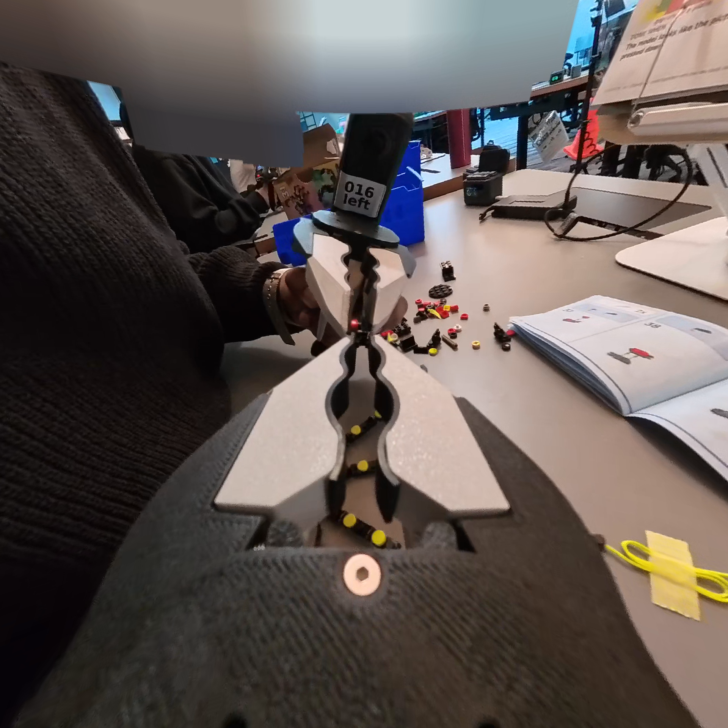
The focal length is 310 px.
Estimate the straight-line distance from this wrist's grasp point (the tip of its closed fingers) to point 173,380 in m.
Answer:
0.170

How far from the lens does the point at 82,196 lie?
17.5cm

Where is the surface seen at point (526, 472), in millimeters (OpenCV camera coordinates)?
(38, 25, 71)

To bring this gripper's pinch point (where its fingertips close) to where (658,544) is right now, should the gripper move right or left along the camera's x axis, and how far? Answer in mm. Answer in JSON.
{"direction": "right", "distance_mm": 148}

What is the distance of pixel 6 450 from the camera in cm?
12.5

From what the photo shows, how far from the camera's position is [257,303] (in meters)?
0.330

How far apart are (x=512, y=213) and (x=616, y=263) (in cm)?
24.9

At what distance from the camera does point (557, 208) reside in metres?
0.487

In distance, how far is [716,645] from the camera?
12.6cm

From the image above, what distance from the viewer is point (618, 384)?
215mm

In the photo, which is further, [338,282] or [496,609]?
[338,282]

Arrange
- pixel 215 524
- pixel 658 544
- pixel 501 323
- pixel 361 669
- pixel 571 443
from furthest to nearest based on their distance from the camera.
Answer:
1. pixel 501 323
2. pixel 571 443
3. pixel 658 544
4. pixel 215 524
5. pixel 361 669

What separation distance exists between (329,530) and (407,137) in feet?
0.908

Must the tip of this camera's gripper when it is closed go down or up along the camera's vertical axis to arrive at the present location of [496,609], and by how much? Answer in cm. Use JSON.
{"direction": "down", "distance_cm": 5.2}

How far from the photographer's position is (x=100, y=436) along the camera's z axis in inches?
6.43

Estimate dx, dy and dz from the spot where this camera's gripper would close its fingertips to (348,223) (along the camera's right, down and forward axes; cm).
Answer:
(-1.2, -9.9, 9.4)

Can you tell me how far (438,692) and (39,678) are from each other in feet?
0.723

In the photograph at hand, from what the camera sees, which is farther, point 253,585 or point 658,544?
point 658,544

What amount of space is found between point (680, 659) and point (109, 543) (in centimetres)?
25.7

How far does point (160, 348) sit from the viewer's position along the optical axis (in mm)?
227

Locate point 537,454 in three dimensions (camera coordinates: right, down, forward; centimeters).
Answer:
(11.8, 6.1, 20.8)

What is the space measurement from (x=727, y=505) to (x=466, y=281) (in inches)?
12.87

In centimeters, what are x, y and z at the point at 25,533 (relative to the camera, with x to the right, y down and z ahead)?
(-13.7, 6.8, 12.3)

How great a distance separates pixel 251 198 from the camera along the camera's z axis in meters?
1.028

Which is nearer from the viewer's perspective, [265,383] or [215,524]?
[215,524]

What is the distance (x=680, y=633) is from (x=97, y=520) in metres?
0.267

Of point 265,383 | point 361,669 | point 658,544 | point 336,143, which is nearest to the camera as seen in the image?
point 361,669
